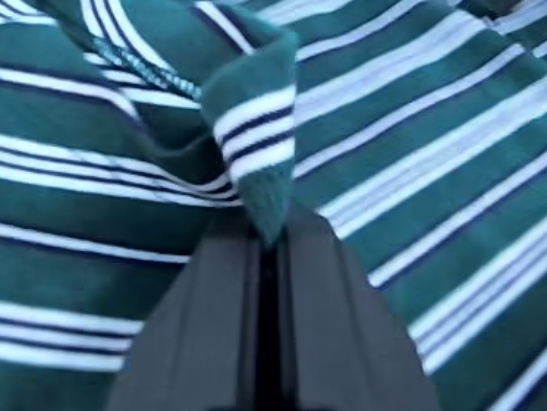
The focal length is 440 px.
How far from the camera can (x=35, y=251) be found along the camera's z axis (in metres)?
0.102

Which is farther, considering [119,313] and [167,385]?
[119,313]

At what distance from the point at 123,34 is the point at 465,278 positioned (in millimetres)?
121

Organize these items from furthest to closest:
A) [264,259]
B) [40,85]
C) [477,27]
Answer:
[477,27] → [40,85] → [264,259]

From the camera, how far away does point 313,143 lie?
0.437 feet

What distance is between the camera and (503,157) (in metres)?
0.146

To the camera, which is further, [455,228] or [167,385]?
[455,228]

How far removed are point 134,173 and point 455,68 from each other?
11.4cm

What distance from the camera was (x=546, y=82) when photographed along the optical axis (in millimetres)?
169

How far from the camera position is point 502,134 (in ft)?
0.490

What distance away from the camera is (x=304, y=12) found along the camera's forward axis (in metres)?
0.157

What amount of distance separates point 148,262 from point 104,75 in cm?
5.6

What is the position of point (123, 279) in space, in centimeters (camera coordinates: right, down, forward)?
(-3.5, 1.7, 10.2)

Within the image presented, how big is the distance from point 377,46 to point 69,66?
0.101 m

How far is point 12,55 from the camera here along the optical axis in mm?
119

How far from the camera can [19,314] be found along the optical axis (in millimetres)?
97

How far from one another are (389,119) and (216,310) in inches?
3.99

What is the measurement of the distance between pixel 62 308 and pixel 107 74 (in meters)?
0.066

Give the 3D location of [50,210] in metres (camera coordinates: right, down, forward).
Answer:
(-0.055, 0.001, 0.106)

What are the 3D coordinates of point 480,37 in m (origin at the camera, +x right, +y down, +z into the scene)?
(0.073, -0.060, 0.164)

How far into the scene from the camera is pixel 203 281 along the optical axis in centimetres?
7.0

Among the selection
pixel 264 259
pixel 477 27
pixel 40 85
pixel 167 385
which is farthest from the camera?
pixel 477 27

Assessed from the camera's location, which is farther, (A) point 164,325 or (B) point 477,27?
(B) point 477,27
